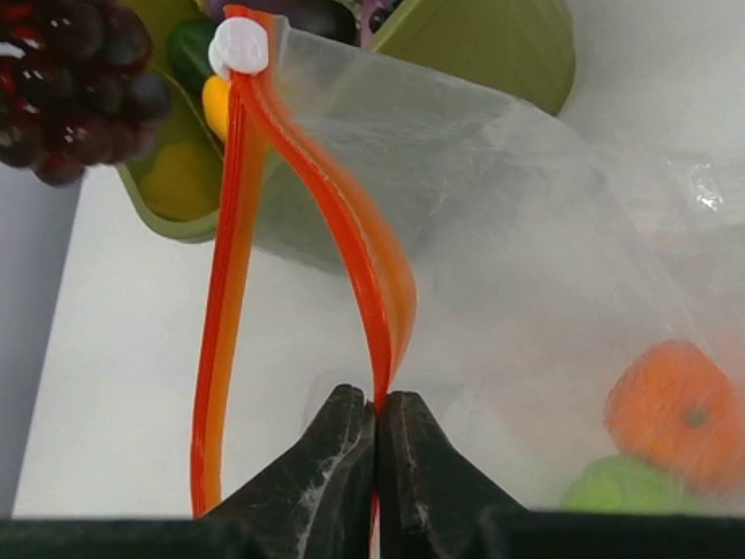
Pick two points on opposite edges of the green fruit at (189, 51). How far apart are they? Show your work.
Actual size ≈ 6.0 cm
Opposite edges: (186, 90), (193, 19)
Size in the image = √((193 - 186)² + (90 - 19)²) = 71 px
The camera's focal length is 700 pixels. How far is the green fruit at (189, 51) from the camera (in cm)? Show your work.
Distance from the camera = focal length × actual size / size in the image = 700 × 6.0 / 71 = 59.2 cm
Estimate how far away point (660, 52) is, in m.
0.423
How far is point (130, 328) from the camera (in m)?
0.673
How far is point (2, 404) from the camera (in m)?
0.772
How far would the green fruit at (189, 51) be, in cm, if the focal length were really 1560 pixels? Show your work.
Distance from the camera = focal length × actual size / size in the image = 1560 × 6.0 / 71 = 131.8 cm
